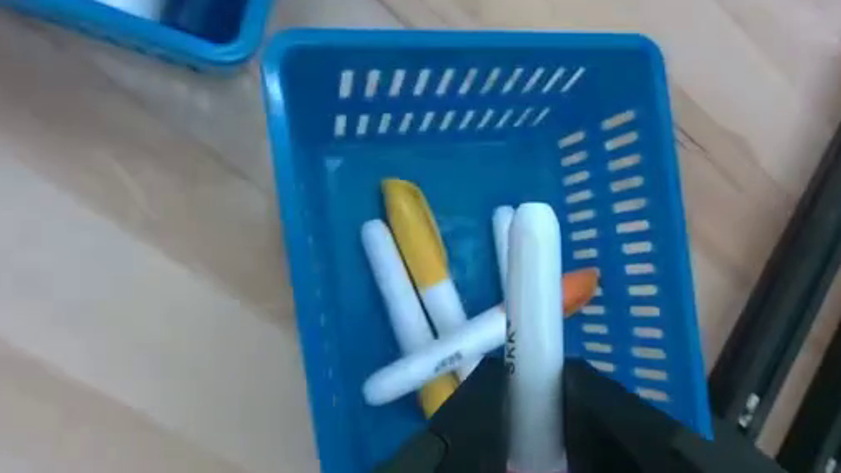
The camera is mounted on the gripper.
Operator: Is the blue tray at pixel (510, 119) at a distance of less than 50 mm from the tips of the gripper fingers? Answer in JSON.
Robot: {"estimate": false}
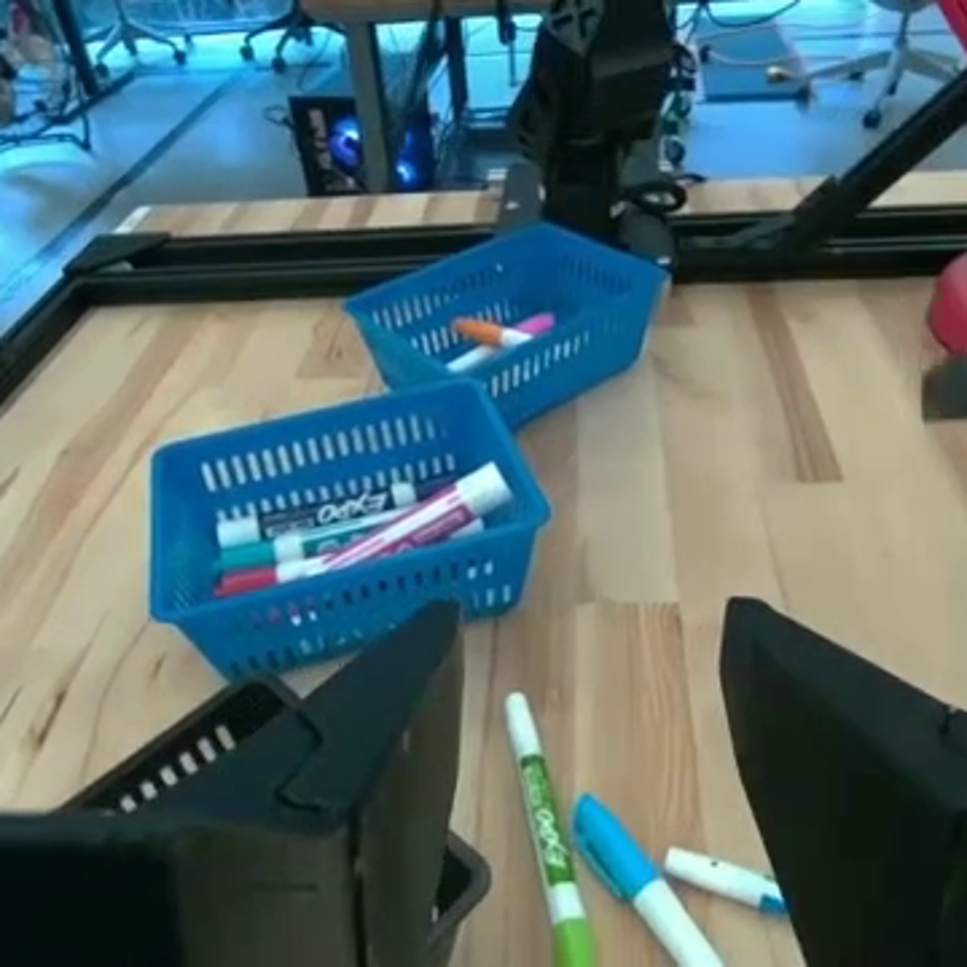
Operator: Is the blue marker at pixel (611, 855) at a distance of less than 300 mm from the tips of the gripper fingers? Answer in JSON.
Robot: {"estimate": true}
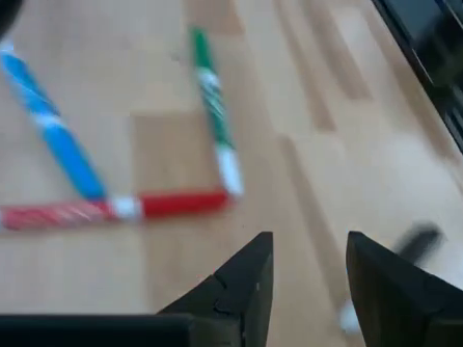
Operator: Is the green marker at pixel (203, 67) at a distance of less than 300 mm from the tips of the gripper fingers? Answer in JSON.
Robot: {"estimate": true}
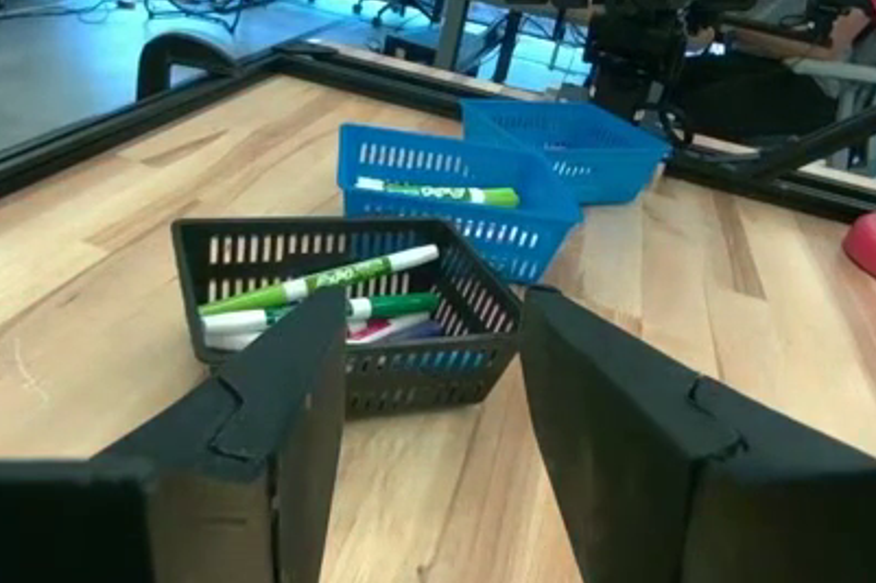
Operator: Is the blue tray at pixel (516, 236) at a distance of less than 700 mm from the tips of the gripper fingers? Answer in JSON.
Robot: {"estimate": true}
